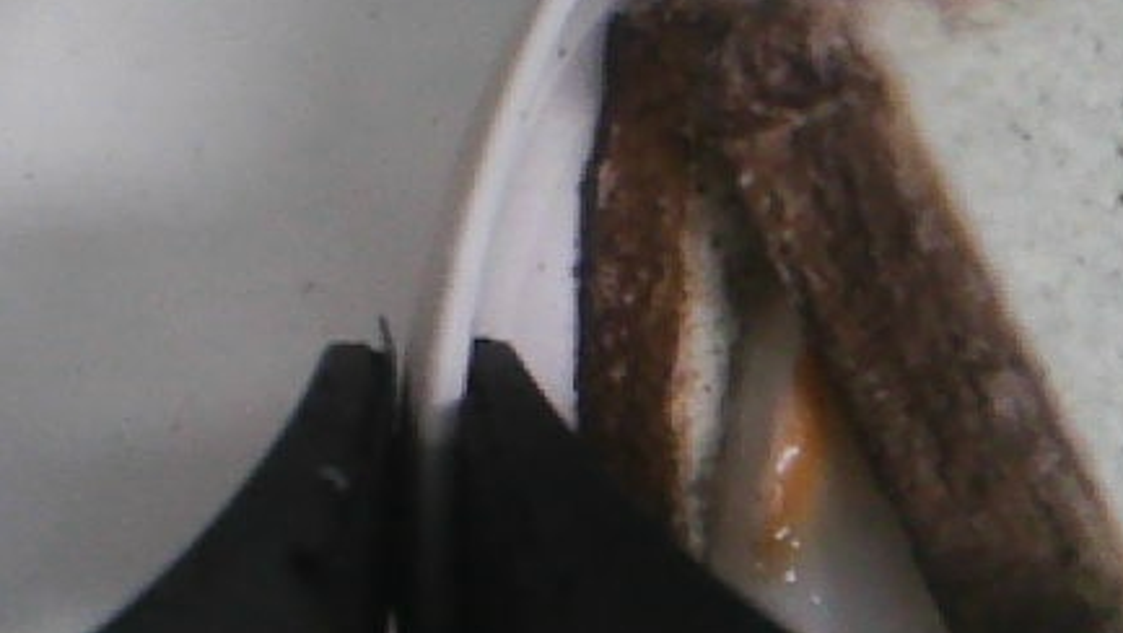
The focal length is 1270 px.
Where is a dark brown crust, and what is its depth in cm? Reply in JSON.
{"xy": [934, 372], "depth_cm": 14.7}
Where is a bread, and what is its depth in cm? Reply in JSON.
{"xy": [986, 162], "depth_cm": 15.3}
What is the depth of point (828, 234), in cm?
15.2
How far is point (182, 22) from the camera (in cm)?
20.4
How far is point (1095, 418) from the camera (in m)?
0.148
